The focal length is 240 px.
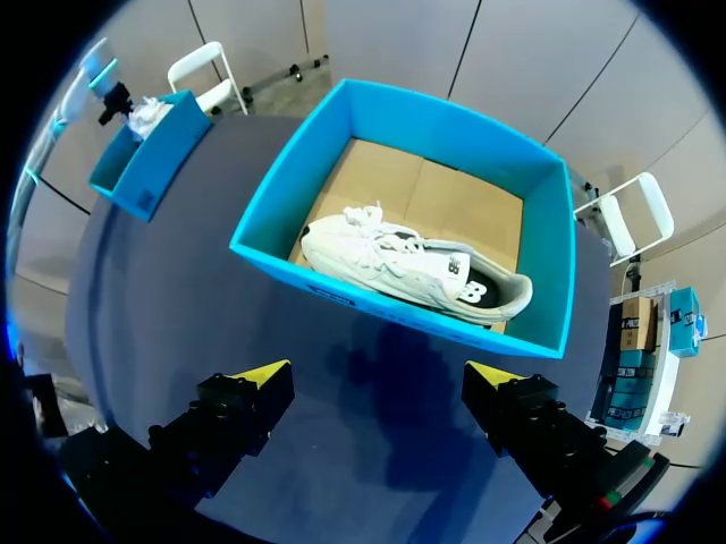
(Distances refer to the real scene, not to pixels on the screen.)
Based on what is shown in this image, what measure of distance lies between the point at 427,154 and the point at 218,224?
0.40 m

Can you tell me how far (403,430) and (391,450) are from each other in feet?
0.13

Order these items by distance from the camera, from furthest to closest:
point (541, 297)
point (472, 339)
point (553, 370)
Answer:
1. point (553, 370)
2. point (541, 297)
3. point (472, 339)

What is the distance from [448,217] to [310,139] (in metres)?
0.24

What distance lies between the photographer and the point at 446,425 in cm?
30.3

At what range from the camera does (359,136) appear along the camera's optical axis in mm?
388

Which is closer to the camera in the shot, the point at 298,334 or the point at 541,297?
the point at 541,297

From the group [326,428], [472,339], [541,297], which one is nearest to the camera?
[472,339]

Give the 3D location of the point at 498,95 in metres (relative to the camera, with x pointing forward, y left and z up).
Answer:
(1.073, -0.781, 1.197)

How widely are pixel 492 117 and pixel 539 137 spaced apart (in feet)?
1.32

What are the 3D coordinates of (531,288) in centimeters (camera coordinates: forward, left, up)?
(22.2, -16.5, -1.1)

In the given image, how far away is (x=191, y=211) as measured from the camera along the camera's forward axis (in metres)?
0.36

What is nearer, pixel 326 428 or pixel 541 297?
pixel 541 297

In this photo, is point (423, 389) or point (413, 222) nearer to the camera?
point (423, 389)

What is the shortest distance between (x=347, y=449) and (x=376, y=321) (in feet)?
0.67

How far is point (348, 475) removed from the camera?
277mm

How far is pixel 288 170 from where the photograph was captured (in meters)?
0.25

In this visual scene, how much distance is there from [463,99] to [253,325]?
174.5 cm

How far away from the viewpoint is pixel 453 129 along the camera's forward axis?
12.13 inches

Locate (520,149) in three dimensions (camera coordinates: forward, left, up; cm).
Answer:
(28.5, -22.0, 20.2)

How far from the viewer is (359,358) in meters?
0.32

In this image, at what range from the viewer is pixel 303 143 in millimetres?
254

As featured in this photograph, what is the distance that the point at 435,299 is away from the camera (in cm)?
24.3
